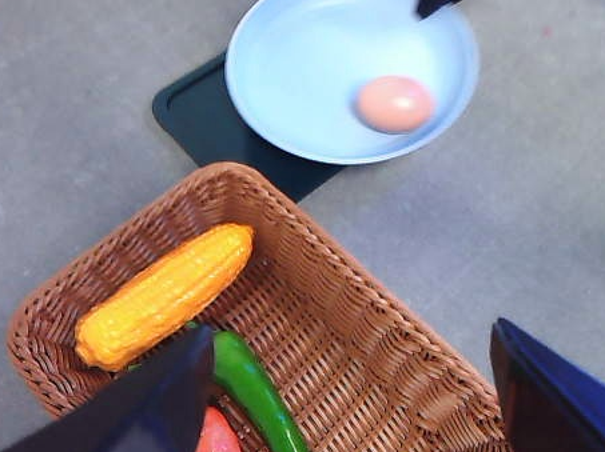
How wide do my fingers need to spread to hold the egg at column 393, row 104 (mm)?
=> Probably around 67 mm.
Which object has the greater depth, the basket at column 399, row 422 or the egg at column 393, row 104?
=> My answer is the egg.
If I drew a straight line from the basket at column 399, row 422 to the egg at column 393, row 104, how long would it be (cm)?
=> Around 25.9 cm, point to point.
